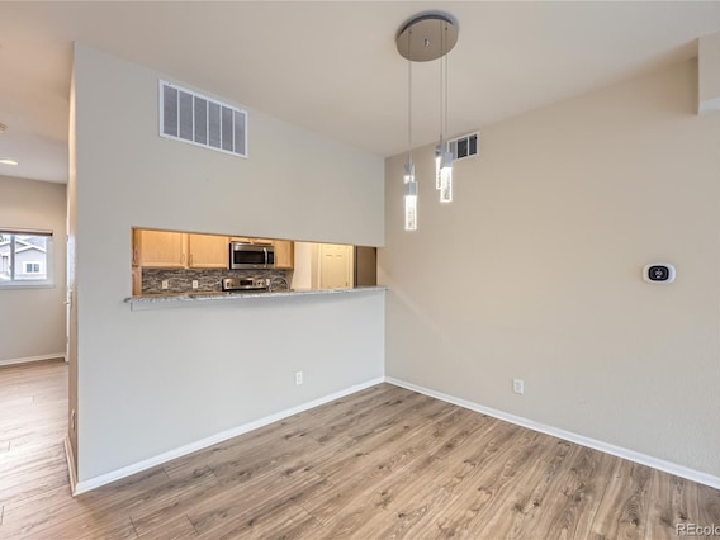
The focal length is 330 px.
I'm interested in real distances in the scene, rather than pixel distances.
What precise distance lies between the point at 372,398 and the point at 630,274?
2599mm

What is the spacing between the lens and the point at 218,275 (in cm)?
488

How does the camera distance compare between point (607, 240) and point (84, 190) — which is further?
point (607, 240)

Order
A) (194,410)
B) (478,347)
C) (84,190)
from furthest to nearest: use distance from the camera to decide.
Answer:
(478,347)
(194,410)
(84,190)

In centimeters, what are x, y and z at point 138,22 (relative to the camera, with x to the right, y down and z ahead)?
(-126, -141, 183)

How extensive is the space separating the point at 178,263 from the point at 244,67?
9.64 feet

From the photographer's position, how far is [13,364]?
4670mm

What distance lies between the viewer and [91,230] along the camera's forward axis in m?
2.06

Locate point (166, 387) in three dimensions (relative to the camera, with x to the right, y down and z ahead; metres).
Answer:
(-1.43, 0.86, 2.38)

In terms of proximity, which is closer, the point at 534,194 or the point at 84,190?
the point at 84,190

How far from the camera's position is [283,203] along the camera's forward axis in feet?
10.2

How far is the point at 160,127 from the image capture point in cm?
232

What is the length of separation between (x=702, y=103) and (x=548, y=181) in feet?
3.19

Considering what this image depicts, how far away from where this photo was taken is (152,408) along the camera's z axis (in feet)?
7.60

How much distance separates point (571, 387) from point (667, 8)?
8.44 ft

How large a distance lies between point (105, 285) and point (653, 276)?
3745 mm

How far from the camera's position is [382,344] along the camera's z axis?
421 cm

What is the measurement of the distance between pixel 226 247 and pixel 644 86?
469 cm

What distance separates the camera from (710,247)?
7.20 feet

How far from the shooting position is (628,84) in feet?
8.17

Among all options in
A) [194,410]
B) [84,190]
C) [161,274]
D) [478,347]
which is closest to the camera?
[84,190]

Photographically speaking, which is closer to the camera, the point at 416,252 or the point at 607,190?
the point at 607,190

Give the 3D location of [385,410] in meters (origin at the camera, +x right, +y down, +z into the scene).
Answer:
(0.26, 1.42, 3.34)
